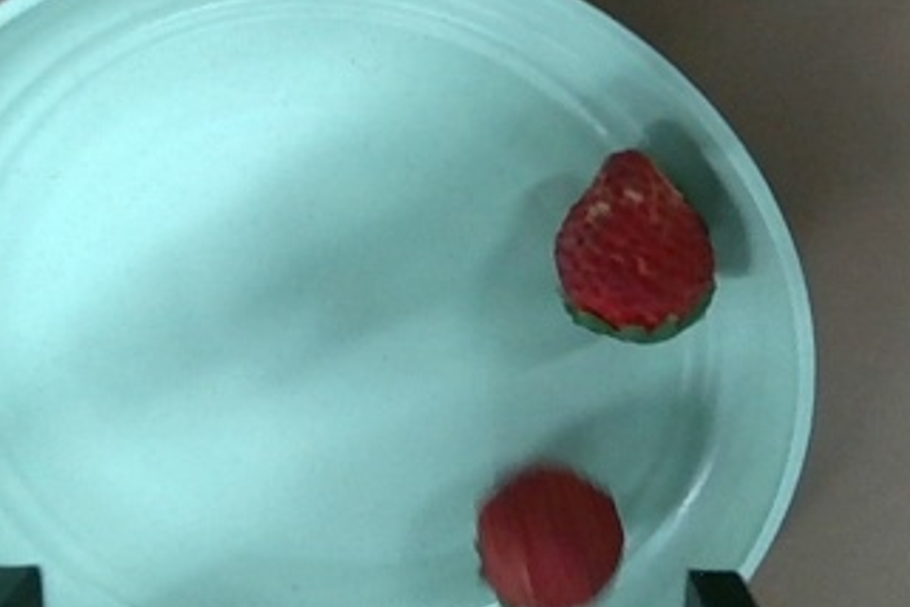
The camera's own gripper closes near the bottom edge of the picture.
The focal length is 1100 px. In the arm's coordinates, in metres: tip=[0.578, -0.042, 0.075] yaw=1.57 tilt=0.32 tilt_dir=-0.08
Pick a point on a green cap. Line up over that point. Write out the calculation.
Green cap: at (639, 330)
Going straight down, the gripper lands at: (396, 329)
Offset right in the image ~ 0.047 m
Offset up in the image ~ 0.014 m
Image right, in the arm's axes = (cos(yaw), sin(yaw)) = (cos(1.57), sin(1.57)) = (0.001, 1.000)
Image up, in the arm's axes = (-sin(yaw), cos(yaw)) = (-1.000, 0.001)
Move = offset right * image right + offset up * image up = 0.047 * (0.001, 1.000) + 0.014 * (-1.000, 0.001) = (-0.014, 0.047) m
Target = tip + move = (0.578, -0.042) + (-0.014, 0.047) = (0.564, 0.005) m
Length of the move = sqrt((-0.014)**2 + 0.047**2) = 0.049 m
Lined up before the move (within 0.02 m)? 0.049 >= 0.02, so no
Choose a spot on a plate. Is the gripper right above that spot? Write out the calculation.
Plate: at (89, 338)
Going straight down, the gripper lands at: (396, 329)
Offset right in the image ~ -0.066 m
Offset up in the image ~ -0.001 m
Image right, in the arm's axes = (cos(yaw), sin(yaw)) = (cos(1.57), sin(1.57)) = (0.001, 1.000)
Image up, in the arm's axes = (-sin(yaw), cos(yaw)) = (-1.000, 0.001)
Move = offset right * image right + offset up * image up = -0.066 * (0.001, 1.000) + (-0.001) * (-1.000, 0.001) = (0.001, -0.066) m
Target = tip + move = (0.578, -0.042) + (0.001, -0.066) = (0.579, -0.108) m
Length of the move = sqrt(0.001**2 + (-0.066)**2) = 0.066 m
Lined up (within 0.02 m)? 0.066 >= 0.02, so no
